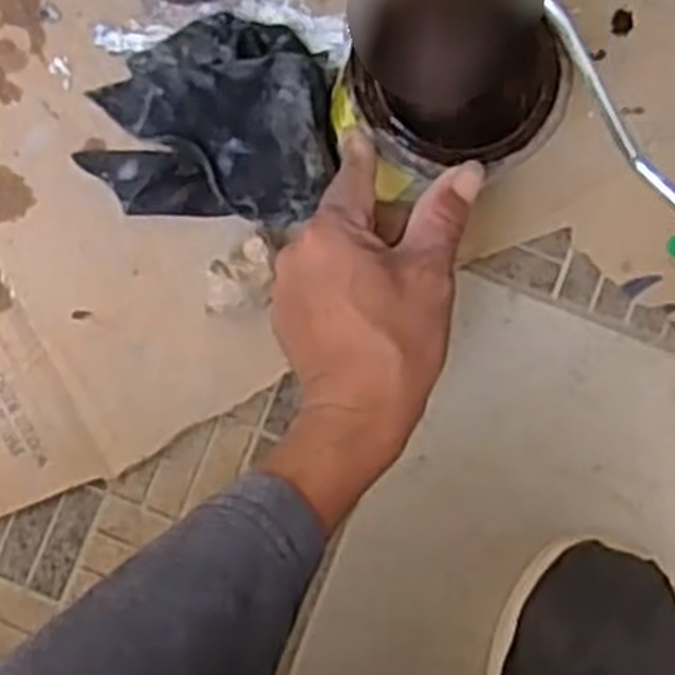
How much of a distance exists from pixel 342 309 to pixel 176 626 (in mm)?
146

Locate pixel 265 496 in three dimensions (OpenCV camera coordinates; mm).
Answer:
(-28, 61, 412)

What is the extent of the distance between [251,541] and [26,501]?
0.814 ft

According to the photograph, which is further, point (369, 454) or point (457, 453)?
point (457, 453)

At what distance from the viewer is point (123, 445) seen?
602 millimetres

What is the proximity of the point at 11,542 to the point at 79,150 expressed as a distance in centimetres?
23.0

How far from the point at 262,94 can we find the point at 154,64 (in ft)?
0.24

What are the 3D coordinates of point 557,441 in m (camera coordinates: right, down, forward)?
(0.127, 0.059, 0.630)

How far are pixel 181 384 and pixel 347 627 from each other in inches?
6.64

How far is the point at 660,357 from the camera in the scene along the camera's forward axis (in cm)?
63.7

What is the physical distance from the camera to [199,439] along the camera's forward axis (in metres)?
0.61

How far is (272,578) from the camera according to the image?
1.317 ft

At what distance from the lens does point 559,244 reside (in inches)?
24.91

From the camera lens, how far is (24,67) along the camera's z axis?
1.978ft

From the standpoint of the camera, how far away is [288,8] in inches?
24.36

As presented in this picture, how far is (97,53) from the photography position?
0.61 metres

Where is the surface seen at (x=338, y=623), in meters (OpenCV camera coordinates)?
(-0.001, 0.163, 0.621)

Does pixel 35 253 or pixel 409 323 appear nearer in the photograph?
pixel 409 323

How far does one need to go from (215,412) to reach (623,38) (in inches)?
13.02

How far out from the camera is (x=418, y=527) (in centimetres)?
62.2

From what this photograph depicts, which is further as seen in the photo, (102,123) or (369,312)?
(102,123)
